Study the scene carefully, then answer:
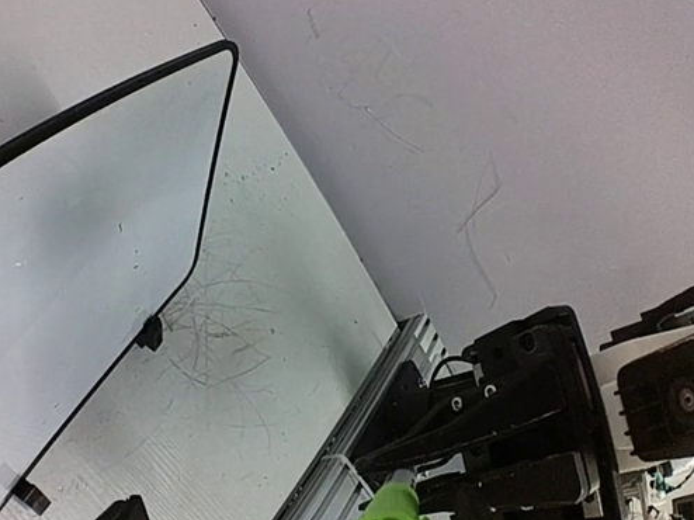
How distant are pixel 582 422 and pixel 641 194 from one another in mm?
486

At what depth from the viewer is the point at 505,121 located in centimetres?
57.0

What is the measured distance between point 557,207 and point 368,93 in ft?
0.952

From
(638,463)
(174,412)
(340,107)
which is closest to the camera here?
(638,463)

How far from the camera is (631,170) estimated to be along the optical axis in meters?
0.525

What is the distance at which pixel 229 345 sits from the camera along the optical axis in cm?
43.9

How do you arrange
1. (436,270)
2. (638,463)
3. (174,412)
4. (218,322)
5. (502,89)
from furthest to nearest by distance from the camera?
(436,270)
(502,89)
(218,322)
(174,412)
(638,463)

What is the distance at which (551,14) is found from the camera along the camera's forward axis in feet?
1.622

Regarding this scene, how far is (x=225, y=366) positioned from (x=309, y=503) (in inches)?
6.38

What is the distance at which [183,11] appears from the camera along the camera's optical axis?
0.567 meters

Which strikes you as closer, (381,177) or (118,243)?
(118,243)

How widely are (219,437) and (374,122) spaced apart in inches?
17.54

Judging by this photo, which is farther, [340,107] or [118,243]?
[340,107]

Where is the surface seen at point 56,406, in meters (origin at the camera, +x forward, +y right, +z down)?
(0.245, -0.176, 0.089)

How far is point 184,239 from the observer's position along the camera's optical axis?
0.344 m

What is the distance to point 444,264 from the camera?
0.675 meters

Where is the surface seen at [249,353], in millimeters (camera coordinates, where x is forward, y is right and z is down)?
(456, -95, 91)

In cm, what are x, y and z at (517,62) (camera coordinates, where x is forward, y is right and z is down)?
(53.6, 21.4, -24.3)

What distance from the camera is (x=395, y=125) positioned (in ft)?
2.051

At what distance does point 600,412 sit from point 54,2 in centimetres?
57.8

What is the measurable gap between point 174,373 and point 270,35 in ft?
1.633

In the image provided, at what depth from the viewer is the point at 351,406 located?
550 mm

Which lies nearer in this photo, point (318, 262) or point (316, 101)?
point (318, 262)
